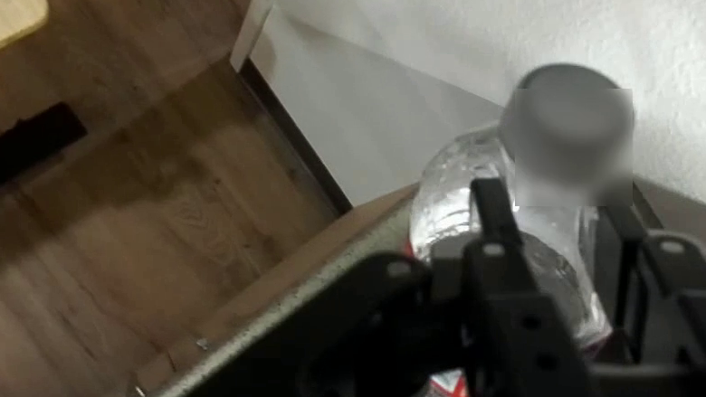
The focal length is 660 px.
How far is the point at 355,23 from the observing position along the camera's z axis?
96.4cm

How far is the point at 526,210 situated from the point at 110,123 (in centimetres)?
141.4

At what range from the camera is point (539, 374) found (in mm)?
86

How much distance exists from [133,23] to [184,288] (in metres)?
0.58

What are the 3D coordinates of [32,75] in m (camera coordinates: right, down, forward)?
(-0.645, -0.252, 1.421)

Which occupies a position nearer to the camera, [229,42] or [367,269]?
[367,269]

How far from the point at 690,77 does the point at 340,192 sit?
1069 mm

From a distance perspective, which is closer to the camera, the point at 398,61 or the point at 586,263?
the point at 586,263

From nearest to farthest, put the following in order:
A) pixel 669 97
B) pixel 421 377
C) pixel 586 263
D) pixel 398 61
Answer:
1. pixel 421 377
2. pixel 586 263
3. pixel 669 97
4. pixel 398 61

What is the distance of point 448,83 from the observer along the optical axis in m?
0.85

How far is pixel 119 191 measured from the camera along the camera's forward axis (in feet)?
4.77

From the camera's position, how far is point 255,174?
1.54 m

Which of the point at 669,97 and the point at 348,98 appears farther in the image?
the point at 348,98

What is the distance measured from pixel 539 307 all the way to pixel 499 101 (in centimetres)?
71.0

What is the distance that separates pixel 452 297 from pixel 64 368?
4.733 feet

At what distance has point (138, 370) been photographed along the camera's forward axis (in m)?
1.45

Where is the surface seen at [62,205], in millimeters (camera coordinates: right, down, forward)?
(-580, 12, 1418)

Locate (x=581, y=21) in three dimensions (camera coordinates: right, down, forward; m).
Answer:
(0.213, -0.166, 0.593)

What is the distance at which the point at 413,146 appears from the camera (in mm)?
1056

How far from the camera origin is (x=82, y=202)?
1430 millimetres

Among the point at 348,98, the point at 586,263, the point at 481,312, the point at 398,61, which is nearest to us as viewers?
the point at 481,312

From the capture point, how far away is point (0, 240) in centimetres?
138.2

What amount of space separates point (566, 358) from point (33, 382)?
4.870ft
